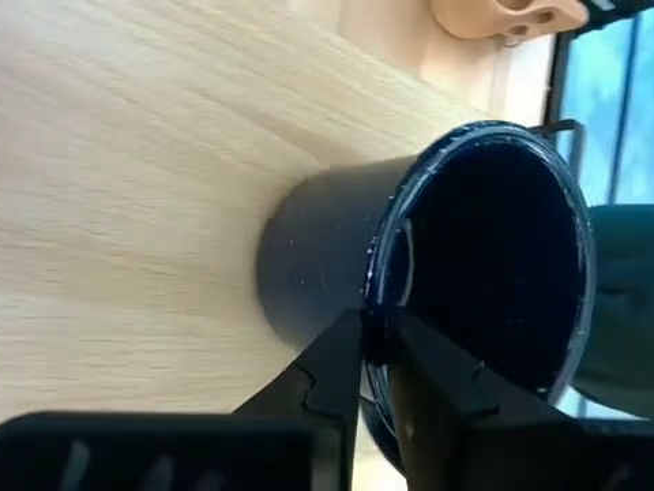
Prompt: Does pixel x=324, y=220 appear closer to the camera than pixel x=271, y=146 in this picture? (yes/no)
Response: Yes

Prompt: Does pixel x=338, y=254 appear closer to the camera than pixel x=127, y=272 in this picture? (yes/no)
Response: Yes

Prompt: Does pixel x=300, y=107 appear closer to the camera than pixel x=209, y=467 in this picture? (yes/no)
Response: No

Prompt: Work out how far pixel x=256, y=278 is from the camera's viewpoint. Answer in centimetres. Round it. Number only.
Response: 19

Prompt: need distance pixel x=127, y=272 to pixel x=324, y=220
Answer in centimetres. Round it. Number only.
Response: 8

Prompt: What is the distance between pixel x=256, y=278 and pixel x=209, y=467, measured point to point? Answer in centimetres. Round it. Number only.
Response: 15

